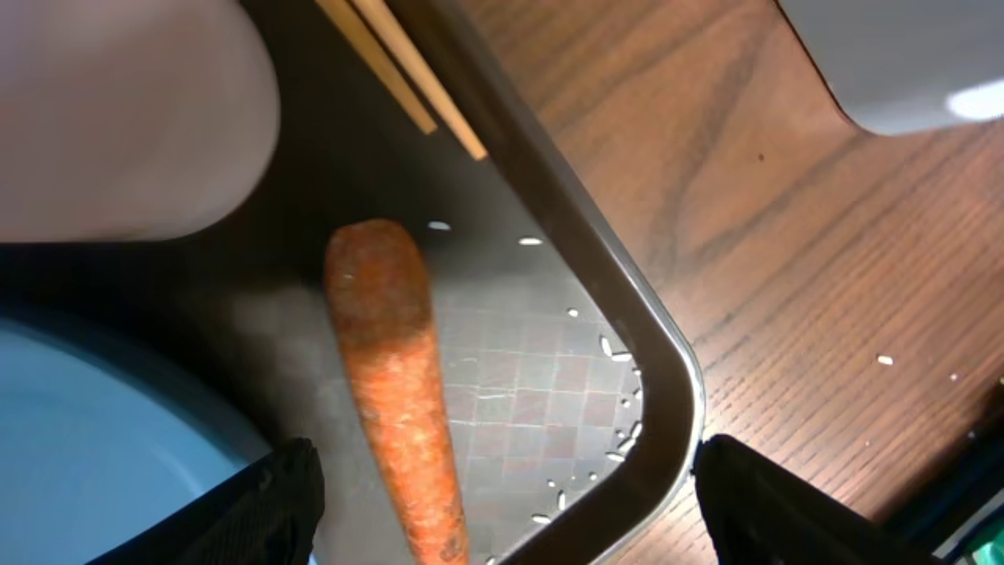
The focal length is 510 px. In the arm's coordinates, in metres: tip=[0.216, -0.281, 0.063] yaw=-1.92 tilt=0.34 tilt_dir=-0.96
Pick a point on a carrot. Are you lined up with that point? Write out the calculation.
Carrot: pixel (374, 267)
Spot straight below the gripper: (458, 351)
Gap right in the picture ~ -0.024 m
Gap up in the picture ~ 0.032 m
Picture right, in the arm's axes = (cos(yaw), sin(yaw)) = (cos(-1.92), sin(-1.92)) = (-0.342, -0.940)
Picture up, in the arm's axes = (-sin(yaw), cos(yaw)) = (0.940, -0.342)
Move = gap right * picture right + gap up * picture up = -0.024 * (-0.342, -0.940) + 0.032 * (0.940, -0.342) = (0.038, 0.012) m
New position = tip + move = (0.216, -0.281) + (0.038, 0.012) = (0.254, -0.269) m
Distance to move = sqrt(0.038**2 + 0.012**2) = 0.040 m
Lined up (within 0.02 m)? 0.040 >= 0.02, so no
